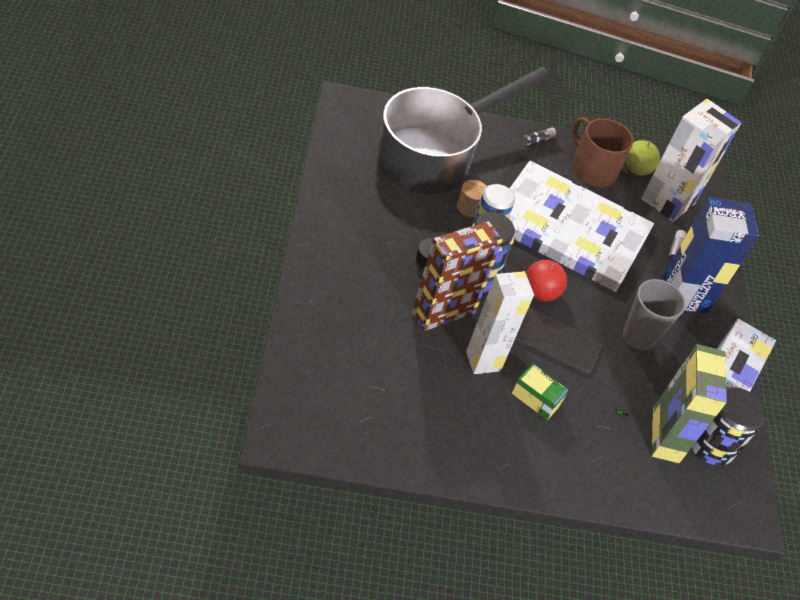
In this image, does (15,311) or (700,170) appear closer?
(700,170)

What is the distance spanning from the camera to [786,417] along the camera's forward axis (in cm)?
252.9

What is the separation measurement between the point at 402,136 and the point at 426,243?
0.276 meters

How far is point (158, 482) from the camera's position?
2.147m

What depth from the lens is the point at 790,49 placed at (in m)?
3.509

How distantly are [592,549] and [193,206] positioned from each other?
4.250 feet

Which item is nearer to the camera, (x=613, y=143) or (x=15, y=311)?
(x=613, y=143)

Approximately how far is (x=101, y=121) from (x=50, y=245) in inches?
17.75

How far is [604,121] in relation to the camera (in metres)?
1.844

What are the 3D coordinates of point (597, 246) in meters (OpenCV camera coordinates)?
(0.334, -0.091, 1.732)

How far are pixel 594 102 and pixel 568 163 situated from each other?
4.450ft

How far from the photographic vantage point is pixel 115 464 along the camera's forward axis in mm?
2156

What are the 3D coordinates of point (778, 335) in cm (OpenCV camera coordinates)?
(99.6, 9.3, 269.2)

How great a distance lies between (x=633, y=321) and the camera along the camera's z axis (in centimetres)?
160.1

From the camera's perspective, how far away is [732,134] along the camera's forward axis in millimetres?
1725

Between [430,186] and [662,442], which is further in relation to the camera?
[430,186]

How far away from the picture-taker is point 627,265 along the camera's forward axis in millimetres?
1717
